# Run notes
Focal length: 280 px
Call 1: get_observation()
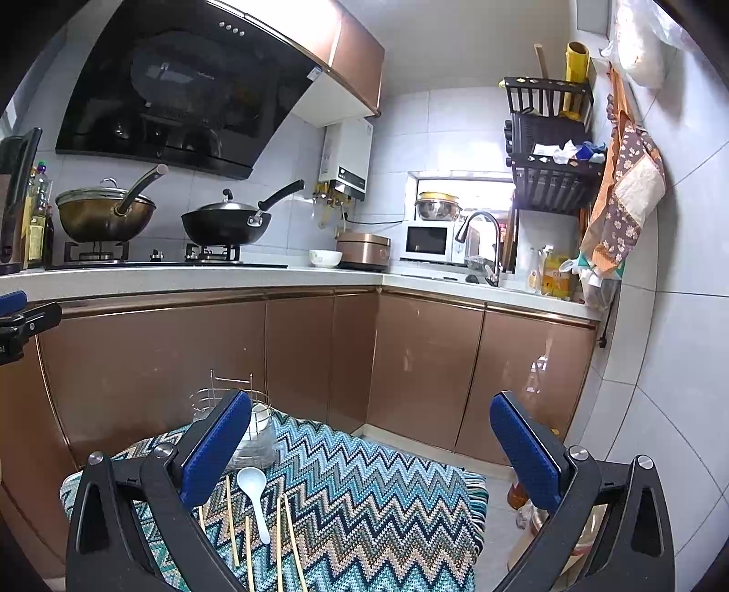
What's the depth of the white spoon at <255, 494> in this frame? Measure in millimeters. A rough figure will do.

~346 mm

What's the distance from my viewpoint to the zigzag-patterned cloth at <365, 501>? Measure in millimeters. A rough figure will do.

~380 mm

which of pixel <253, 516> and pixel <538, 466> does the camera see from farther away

pixel <253, 516>

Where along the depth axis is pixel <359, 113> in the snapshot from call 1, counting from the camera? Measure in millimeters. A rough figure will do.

~1193 mm

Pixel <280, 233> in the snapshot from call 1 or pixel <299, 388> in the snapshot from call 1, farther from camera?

pixel <280, 233> in the snapshot from call 1

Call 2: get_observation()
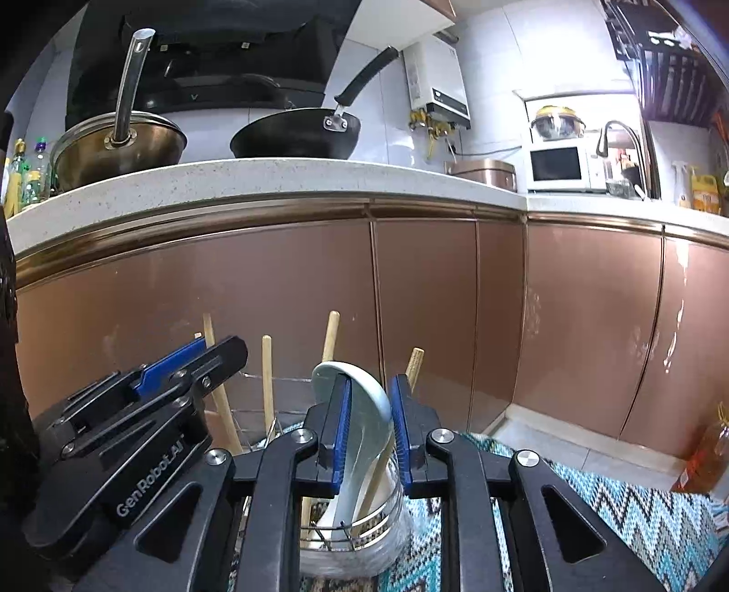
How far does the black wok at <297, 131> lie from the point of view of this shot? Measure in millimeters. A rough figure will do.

~461 mm

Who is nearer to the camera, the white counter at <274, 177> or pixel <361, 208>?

the white counter at <274, 177>

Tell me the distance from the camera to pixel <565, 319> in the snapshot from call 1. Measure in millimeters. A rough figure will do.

~821 mm

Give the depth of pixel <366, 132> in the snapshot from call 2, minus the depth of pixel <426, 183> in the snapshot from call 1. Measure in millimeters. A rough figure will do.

-644 mm

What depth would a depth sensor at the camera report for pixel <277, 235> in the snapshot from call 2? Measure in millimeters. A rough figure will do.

~303 mm

